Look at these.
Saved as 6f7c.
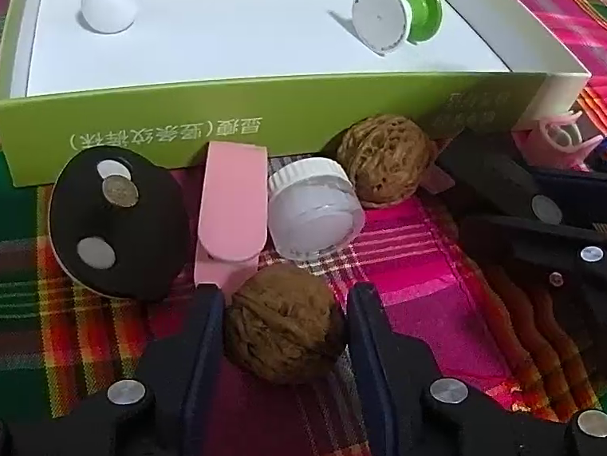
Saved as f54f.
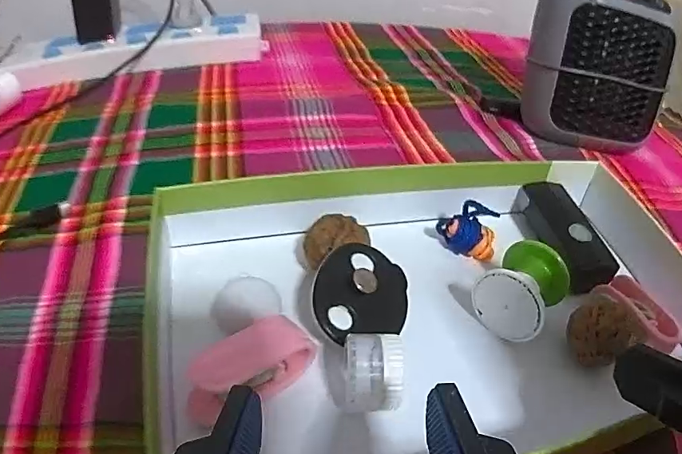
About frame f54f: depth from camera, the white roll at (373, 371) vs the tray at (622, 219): closer
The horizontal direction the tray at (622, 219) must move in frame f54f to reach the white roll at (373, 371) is left.
